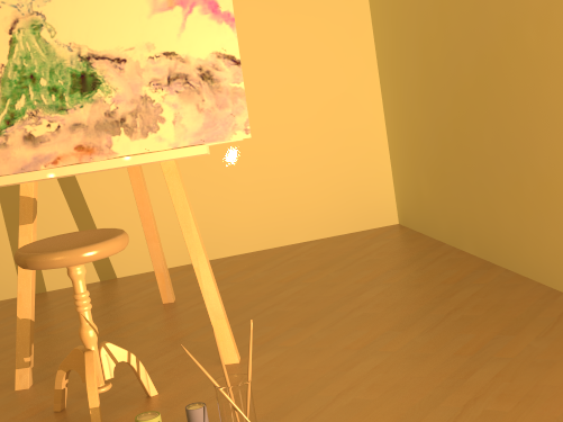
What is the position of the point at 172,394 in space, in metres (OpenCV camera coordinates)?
(-0.35, 0.58, 3.13)

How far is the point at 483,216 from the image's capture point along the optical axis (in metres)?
4.20

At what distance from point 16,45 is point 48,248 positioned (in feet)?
2.64

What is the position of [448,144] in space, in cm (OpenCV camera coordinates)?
(73, -29, 444)

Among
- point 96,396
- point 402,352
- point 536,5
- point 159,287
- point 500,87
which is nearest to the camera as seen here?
point 96,396

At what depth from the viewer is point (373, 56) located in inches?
204

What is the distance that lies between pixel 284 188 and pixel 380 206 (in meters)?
0.52

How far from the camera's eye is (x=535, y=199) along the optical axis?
371cm

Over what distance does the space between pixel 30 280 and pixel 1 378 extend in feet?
1.43

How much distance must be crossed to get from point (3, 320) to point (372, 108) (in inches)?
84.6

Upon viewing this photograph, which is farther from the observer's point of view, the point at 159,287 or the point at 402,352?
the point at 159,287

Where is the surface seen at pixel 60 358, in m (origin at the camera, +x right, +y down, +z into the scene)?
(-0.84, 0.56, 3.73)

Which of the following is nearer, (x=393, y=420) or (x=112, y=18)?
(x=393, y=420)

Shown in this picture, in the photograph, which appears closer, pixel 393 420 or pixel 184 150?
pixel 393 420

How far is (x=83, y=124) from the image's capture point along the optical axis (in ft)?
11.0

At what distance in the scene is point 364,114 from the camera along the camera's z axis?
5213 millimetres

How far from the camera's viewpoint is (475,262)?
4.25 m

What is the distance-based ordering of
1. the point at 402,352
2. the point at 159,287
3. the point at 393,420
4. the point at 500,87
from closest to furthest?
1. the point at 393,420
2. the point at 402,352
3. the point at 500,87
4. the point at 159,287

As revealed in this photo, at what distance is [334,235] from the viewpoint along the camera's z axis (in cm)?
526

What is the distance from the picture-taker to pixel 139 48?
3346mm

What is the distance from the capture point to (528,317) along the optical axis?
11.1 feet

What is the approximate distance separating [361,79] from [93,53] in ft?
6.93

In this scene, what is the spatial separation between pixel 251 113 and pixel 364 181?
2.31 ft
